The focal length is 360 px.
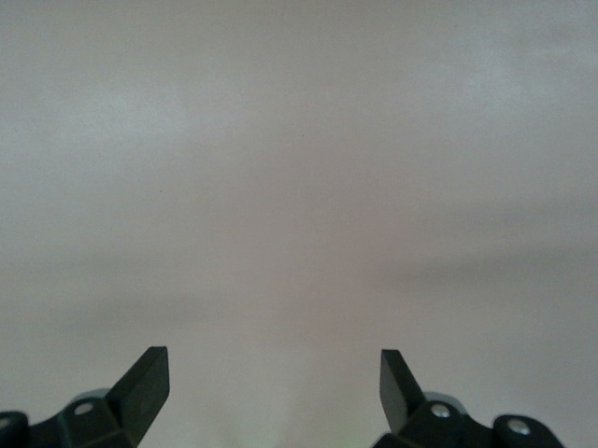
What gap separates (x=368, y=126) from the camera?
1.650 feet

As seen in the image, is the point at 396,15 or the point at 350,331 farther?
the point at 350,331

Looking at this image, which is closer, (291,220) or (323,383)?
(291,220)

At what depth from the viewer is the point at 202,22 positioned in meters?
0.484

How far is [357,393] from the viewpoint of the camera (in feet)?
1.960

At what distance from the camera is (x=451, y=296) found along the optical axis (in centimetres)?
55.1

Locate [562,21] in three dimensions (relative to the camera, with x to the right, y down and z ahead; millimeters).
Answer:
(336, -264, 462)

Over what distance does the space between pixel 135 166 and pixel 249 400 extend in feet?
1.393

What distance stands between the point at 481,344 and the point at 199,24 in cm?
63.0

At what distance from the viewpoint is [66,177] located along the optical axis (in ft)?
1.776

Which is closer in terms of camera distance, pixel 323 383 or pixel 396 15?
pixel 396 15

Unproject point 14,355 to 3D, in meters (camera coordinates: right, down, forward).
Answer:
(-0.491, 0.222, 0.613)

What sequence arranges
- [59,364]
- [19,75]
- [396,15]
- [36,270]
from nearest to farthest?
[396,15] → [19,75] → [36,270] → [59,364]

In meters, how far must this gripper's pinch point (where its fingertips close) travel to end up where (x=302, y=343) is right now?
0.439

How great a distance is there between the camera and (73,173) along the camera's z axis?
0.539m

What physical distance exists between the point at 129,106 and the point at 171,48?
0.102 metres

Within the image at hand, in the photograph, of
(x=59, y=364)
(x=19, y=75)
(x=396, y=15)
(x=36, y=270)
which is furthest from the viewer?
(x=59, y=364)

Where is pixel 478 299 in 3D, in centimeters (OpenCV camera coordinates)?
(27.1, 11.3, 55.0)

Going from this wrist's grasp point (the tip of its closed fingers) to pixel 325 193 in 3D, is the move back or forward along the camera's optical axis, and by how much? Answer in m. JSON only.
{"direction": "forward", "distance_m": 0.363}

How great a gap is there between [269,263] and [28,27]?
1.547ft

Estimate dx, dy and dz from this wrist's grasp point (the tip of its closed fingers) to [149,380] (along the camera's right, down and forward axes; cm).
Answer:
(-4.5, -0.3, -3.2)

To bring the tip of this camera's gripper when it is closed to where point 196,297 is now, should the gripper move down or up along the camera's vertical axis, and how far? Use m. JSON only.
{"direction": "down", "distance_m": 0.055}

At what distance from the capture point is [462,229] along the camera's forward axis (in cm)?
52.7

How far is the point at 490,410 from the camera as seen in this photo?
0.590m

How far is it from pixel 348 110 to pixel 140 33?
11.96 inches

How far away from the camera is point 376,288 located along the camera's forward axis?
21.85 inches

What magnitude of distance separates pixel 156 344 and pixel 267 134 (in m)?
0.388
